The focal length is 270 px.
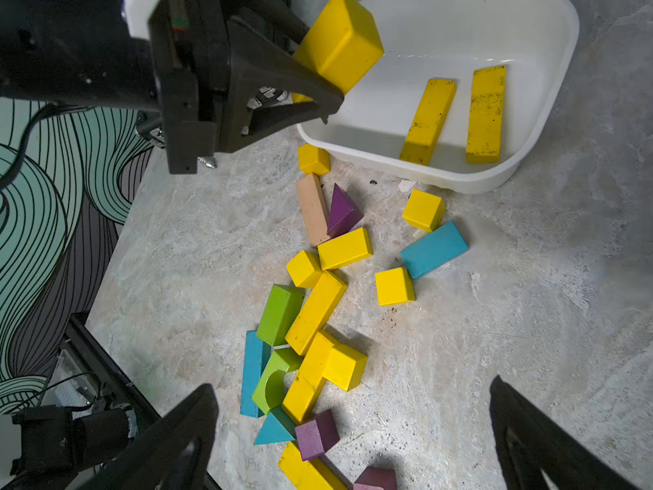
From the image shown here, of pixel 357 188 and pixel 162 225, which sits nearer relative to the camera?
pixel 357 188

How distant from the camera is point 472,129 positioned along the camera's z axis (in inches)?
10.49

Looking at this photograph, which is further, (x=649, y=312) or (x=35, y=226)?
(x=35, y=226)

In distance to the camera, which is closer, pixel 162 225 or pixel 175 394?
pixel 175 394

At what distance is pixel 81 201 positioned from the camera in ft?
1.908

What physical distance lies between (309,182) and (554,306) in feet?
0.924

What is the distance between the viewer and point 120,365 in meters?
0.496

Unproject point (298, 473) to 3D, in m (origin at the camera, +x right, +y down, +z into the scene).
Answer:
(-0.028, 0.217, 0.286)

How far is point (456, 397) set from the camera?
0.243 m

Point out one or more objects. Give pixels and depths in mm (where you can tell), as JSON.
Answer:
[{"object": "bright yellow wooden block", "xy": [340, 42], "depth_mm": 155}, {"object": "white plastic tub", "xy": [494, 179]}]

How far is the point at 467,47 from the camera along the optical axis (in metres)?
0.281

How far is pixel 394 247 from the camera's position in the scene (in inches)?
11.78

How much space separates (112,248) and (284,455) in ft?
1.914

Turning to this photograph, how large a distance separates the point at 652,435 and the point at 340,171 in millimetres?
349

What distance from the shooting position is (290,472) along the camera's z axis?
0.290 m

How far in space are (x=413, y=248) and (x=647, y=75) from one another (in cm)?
24.5

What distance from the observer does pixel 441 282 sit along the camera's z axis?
0.268 metres

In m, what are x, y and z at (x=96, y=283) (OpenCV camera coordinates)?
(-0.493, 0.076, 0.632)
